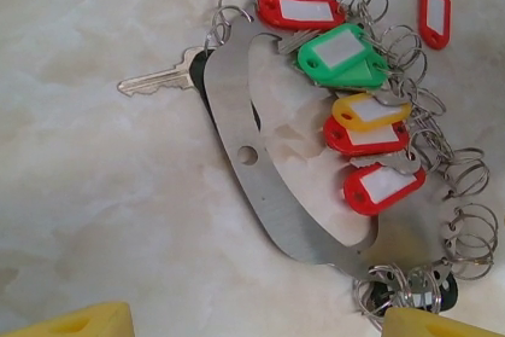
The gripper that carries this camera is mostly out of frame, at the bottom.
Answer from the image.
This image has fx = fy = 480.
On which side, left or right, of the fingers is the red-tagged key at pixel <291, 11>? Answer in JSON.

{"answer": "right"}

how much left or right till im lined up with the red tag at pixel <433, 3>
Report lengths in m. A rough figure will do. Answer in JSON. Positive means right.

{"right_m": 0.11}

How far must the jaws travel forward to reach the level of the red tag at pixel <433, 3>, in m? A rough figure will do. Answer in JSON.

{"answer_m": 0.25}

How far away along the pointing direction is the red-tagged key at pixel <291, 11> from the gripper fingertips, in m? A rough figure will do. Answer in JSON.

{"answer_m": 0.19}

